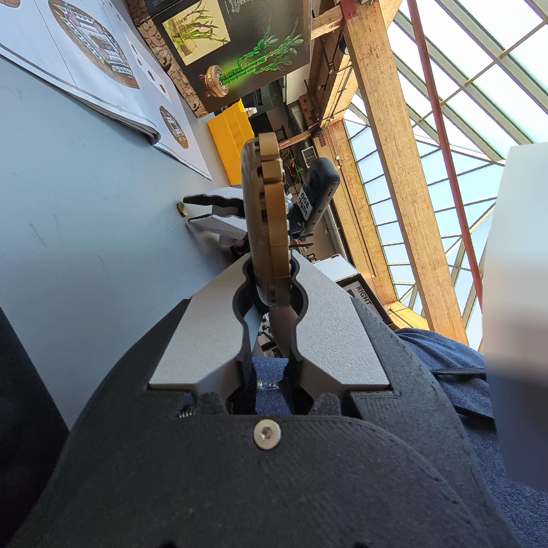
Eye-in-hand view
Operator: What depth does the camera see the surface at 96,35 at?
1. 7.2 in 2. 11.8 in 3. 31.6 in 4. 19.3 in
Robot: 1
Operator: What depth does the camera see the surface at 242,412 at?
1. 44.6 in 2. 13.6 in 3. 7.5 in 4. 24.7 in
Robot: 3
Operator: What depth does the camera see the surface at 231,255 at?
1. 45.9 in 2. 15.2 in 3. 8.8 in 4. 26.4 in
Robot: 2
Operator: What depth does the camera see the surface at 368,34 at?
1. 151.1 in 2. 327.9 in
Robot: 1
